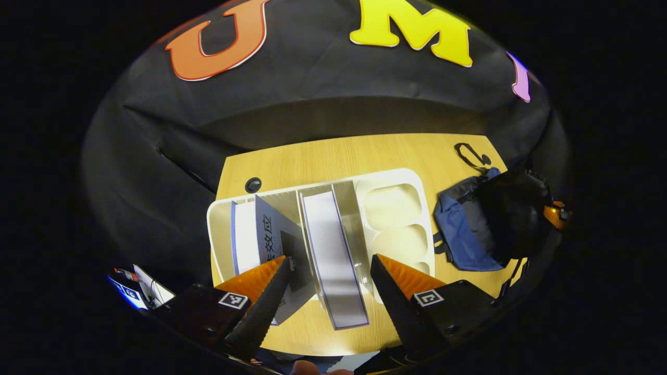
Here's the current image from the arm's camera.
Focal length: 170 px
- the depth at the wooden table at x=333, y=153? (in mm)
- 461mm
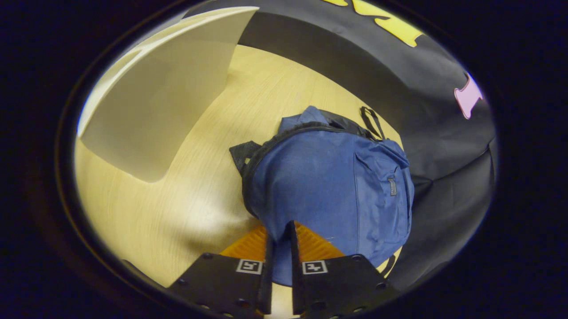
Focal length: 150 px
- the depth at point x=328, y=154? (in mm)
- 196mm
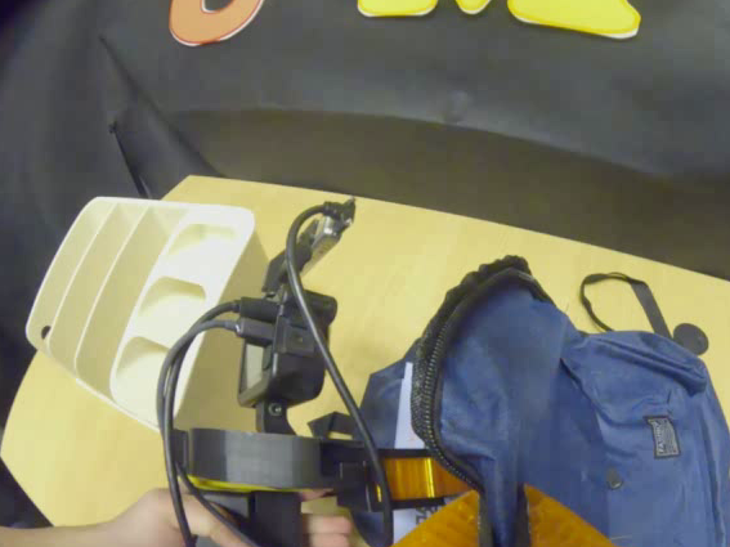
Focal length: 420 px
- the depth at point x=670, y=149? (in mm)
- 397mm
